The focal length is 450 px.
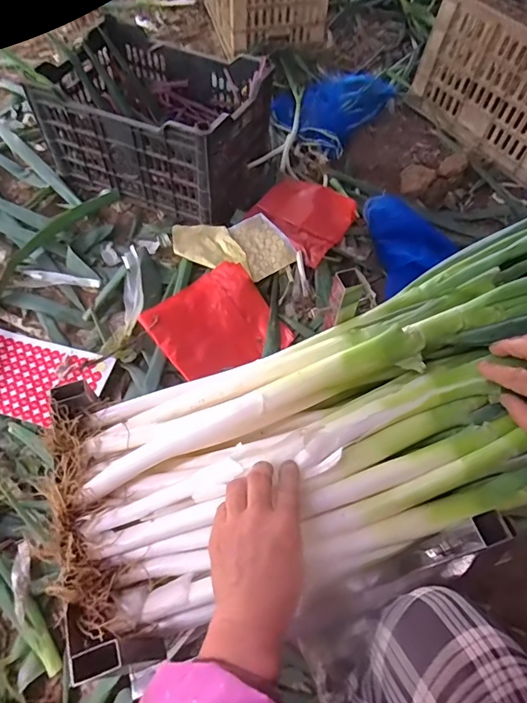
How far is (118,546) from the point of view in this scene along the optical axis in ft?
1.424

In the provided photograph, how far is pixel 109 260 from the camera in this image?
40.92 inches

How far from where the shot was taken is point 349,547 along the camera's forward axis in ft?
1.387

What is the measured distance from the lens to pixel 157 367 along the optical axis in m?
0.863

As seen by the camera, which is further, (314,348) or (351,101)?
(351,101)

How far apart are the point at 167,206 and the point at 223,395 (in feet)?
2.348

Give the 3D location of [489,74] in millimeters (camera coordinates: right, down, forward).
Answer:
(599, -733, 1179)

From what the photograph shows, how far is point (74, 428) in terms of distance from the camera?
0.483 meters

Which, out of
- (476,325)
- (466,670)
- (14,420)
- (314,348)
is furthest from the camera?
(14,420)

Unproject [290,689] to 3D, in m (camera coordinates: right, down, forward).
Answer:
(0.039, 0.490, 0.646)

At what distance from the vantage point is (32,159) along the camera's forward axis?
1.132 metres

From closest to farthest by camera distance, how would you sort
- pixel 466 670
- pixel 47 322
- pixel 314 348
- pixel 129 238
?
1. pixel 466 670
2. pixel 314 348
3. pixel 47 322
4. pixel 129 238

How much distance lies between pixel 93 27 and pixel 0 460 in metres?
1.007

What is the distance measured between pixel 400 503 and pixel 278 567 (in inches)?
5.70

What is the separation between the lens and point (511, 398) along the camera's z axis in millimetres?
425

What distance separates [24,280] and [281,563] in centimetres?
88.6

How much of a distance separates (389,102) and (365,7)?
1.961 feet

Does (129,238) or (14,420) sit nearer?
(14,420)

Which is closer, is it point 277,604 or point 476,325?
point 277,604

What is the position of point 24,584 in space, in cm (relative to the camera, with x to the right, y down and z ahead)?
(-36.1, 35.1, 67.3)

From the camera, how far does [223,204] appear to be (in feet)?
3.463

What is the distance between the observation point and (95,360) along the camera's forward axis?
0.863m

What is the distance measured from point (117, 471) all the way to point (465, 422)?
0.360 meters
